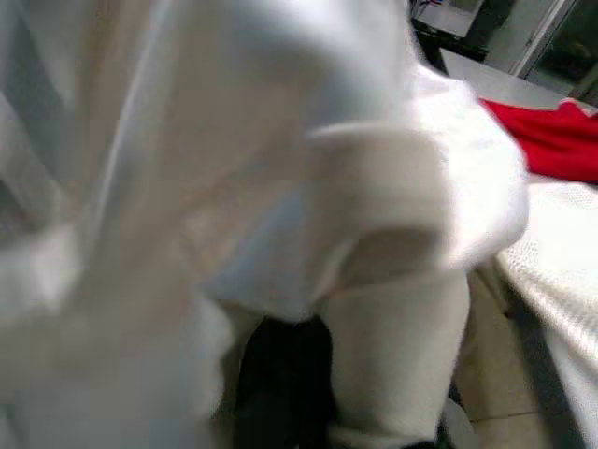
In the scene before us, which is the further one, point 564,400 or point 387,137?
point 564,400

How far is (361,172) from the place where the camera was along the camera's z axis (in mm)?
65

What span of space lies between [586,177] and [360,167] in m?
0.391

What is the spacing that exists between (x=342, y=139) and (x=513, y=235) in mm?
35

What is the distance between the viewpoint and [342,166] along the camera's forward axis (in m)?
0.066

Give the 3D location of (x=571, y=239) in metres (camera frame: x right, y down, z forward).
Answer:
(0.188, 0.013, 0.257)

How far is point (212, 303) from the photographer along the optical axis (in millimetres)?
77

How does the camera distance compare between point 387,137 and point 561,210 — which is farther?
point 561,210

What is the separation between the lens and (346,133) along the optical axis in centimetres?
6.8

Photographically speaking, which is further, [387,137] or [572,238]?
[572,238]

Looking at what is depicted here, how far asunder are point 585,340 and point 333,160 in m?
0.188

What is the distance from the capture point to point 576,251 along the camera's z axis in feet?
0.806

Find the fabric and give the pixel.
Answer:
(281,187)

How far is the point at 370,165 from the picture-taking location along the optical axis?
0.209 ft

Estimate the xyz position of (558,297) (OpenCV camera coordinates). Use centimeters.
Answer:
(14.3, 4.2, 20.6)

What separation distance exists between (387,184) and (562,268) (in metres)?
0.225

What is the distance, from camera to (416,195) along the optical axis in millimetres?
61

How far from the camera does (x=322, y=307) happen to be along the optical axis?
0.205 ft
